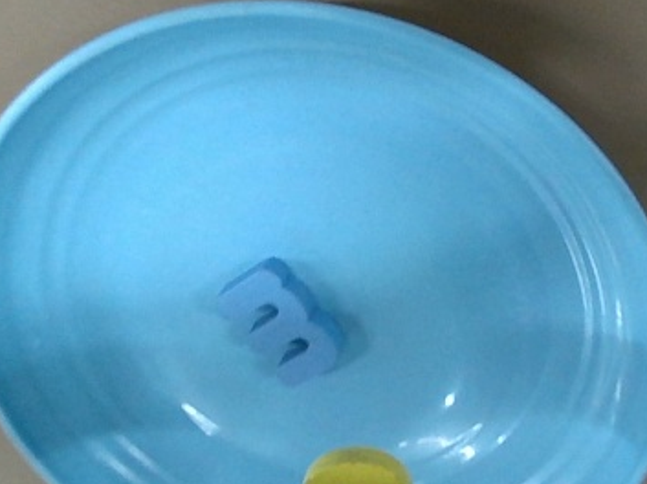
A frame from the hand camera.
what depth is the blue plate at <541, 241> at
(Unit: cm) 18.2 centimetres
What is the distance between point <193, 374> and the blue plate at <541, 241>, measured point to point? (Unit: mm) 114 millimetres
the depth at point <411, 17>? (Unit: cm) 17.4 centimetres
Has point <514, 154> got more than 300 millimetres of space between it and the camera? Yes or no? no
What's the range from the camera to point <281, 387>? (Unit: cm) 22.1 centimetres
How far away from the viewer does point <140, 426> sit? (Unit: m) 0.233 metres
